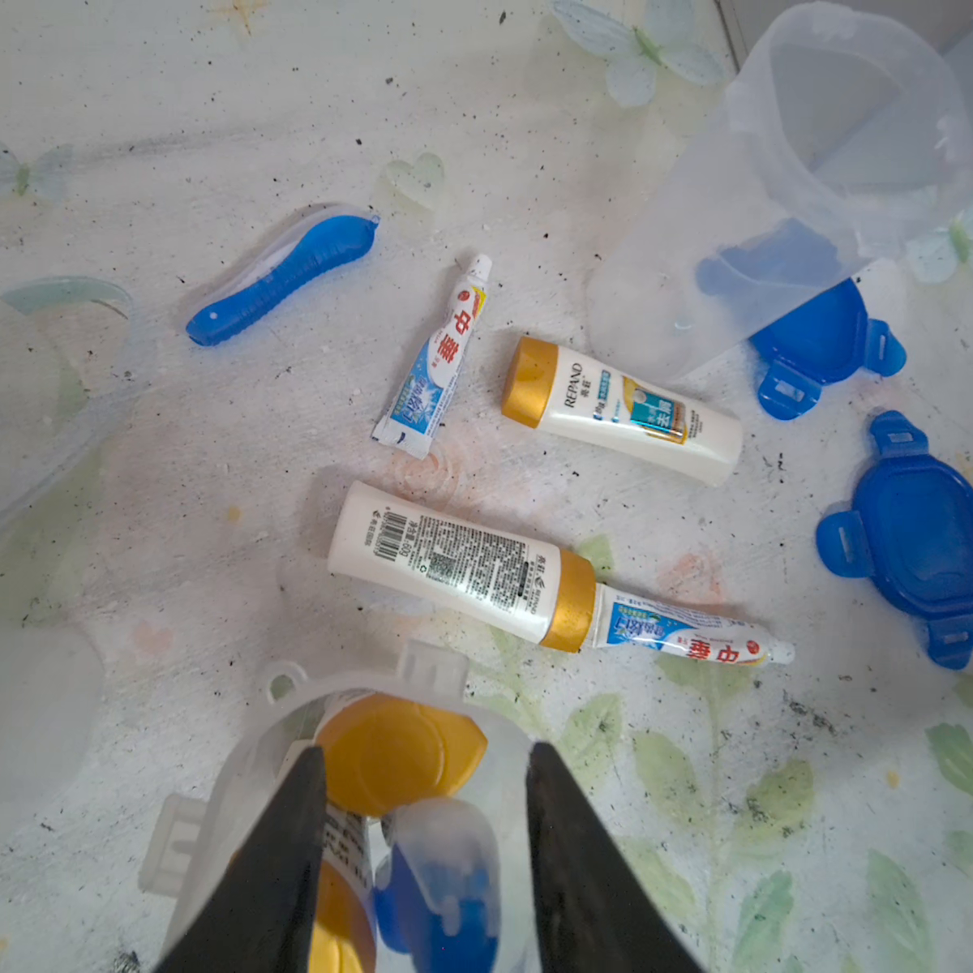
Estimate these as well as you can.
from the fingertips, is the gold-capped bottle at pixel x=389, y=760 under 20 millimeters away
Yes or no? no
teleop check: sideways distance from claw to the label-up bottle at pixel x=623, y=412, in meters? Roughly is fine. 0.09 meters right
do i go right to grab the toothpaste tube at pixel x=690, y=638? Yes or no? yes
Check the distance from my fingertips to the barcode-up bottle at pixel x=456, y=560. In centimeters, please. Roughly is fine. ~13 centimeters
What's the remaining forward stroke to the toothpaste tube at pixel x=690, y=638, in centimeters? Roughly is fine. ~13 centimeters
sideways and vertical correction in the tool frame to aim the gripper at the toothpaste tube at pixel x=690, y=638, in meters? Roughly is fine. 0.12 meters right, 0.09 meters down
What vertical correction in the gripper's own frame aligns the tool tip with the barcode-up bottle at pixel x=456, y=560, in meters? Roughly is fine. 0.05 meters down
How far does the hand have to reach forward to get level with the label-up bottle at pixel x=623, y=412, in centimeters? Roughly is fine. ~18 centimeters
